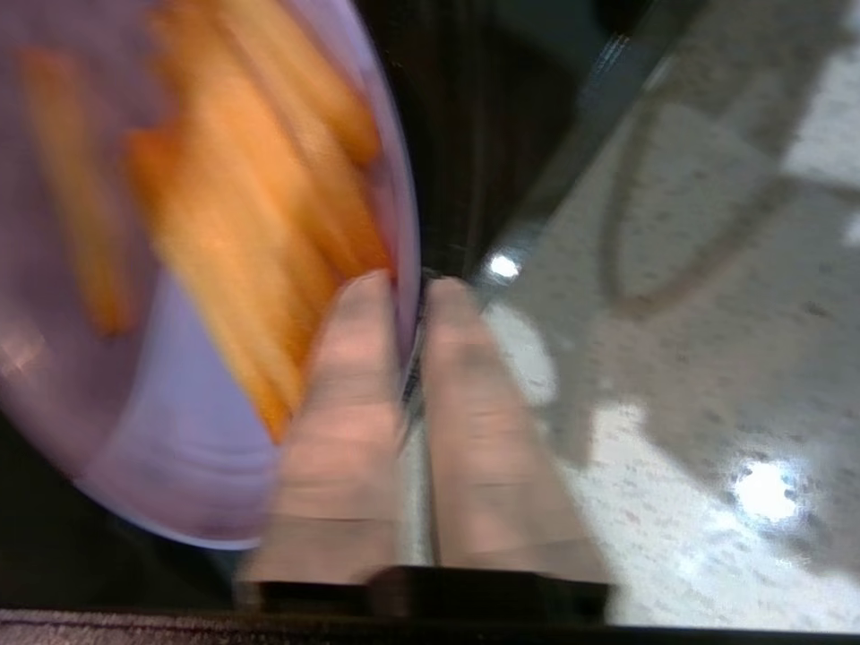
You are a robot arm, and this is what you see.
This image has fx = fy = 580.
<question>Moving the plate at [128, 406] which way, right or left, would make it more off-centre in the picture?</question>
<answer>left</answer>
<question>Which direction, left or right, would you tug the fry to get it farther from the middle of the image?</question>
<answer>left</answer>
